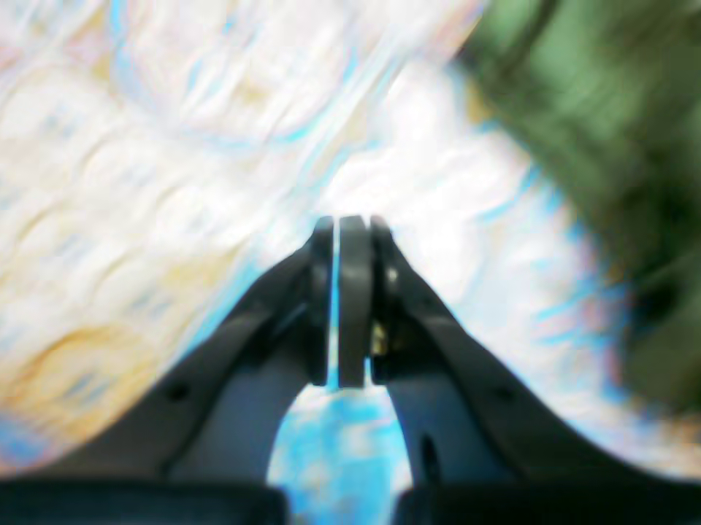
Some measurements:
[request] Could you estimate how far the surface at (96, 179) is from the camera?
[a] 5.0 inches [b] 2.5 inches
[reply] [a] 5.0 inches
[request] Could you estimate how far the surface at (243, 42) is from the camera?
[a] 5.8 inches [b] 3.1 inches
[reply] [a] 5.8 inches
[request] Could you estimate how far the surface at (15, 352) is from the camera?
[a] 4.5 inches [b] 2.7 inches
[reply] [a] 4.5 inches
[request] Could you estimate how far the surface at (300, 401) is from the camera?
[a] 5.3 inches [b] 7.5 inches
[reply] [a] 5.3 inches
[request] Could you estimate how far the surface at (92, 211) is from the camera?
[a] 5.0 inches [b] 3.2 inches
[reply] [a] 5.0 inches
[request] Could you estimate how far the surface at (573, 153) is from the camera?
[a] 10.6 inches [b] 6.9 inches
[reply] [b] 6.9 inches
